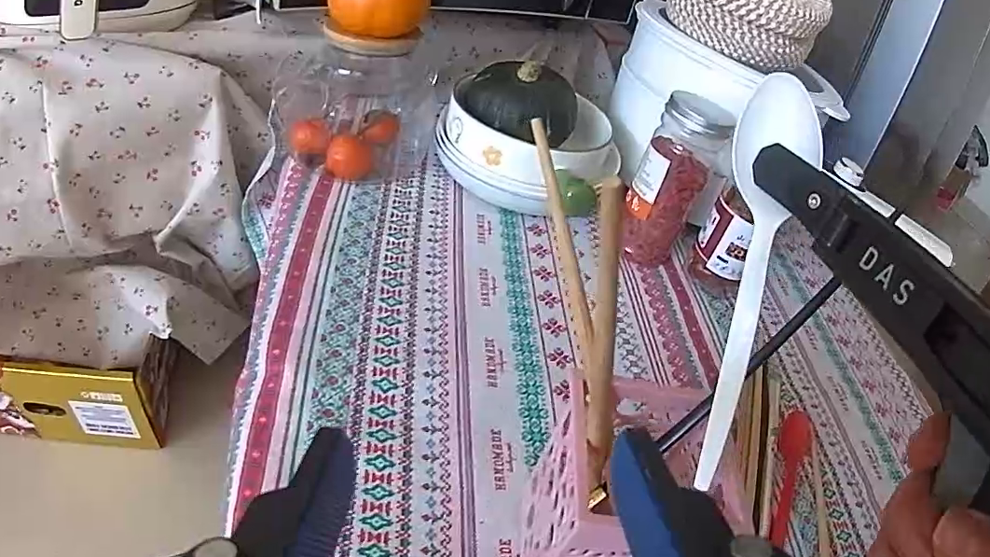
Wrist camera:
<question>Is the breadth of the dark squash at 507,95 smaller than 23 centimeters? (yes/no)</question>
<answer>yes</answer>
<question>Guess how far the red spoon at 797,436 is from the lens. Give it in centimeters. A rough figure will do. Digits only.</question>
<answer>36</answer>
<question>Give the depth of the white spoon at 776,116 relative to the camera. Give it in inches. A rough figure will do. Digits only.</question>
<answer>7</answer>
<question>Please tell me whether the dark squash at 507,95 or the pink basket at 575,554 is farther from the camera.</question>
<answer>dark squash</answer>
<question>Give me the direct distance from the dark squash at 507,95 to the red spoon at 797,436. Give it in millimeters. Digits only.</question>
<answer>353</answer>
